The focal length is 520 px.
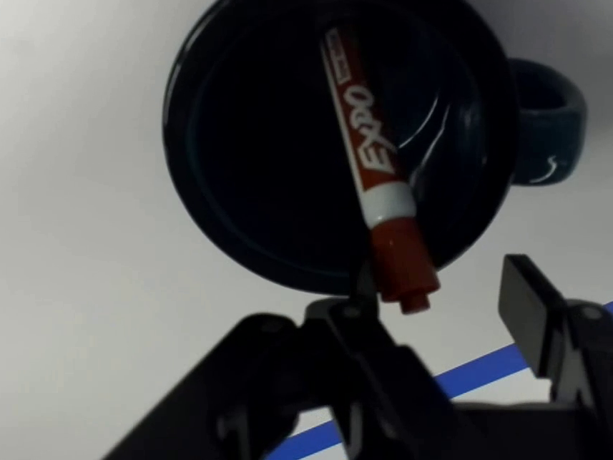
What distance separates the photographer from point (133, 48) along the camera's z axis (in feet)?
0.76

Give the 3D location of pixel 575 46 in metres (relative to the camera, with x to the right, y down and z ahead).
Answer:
(0.113, -0.077, 0.214)

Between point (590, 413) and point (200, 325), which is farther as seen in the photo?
point (200, 325)

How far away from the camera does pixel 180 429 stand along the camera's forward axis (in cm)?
8.9

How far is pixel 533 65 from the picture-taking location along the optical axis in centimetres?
18.8

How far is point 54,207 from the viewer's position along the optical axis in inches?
11.05

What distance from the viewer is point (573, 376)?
0.333 ft

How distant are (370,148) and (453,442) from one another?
11.0 cm

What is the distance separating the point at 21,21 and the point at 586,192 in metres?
0.27

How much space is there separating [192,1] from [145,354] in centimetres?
21.4

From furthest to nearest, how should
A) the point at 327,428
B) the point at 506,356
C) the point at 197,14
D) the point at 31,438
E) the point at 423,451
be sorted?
1. the point at 31,438
2. the point at 327,428
3. the point at 506,356
4. the point at 197,14
5. the point at 423,451

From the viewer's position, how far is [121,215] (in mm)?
279

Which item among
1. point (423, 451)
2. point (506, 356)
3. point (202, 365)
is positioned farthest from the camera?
point (506, 356)

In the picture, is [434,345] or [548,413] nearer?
[548,413]

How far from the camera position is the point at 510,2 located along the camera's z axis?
20.7 centimetres

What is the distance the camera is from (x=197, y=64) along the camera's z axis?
0.14 m

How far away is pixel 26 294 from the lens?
0.32 metres

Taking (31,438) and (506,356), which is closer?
(506,356)

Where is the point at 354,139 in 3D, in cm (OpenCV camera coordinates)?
(1.6, -3.0, 17.1)

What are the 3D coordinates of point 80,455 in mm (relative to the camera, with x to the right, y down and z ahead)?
(-165, 166, 399)

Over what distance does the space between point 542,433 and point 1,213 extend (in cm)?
28.4

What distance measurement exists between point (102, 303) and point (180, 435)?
247 mm

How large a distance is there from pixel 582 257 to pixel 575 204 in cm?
3.4
